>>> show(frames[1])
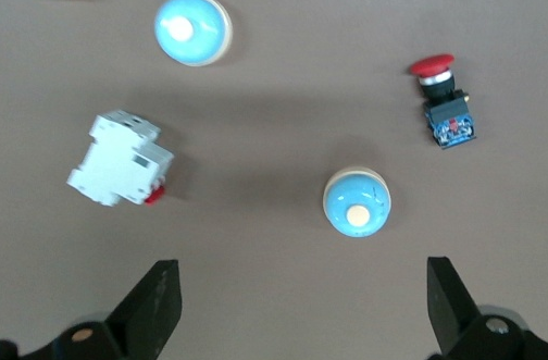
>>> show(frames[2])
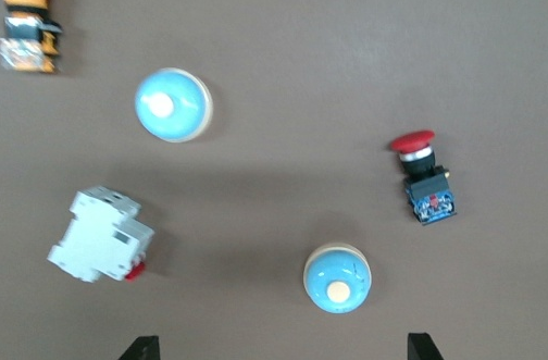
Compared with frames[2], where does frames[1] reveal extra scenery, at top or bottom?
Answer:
bottom
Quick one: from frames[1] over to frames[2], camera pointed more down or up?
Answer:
up
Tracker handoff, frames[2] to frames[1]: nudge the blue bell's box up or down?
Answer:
up
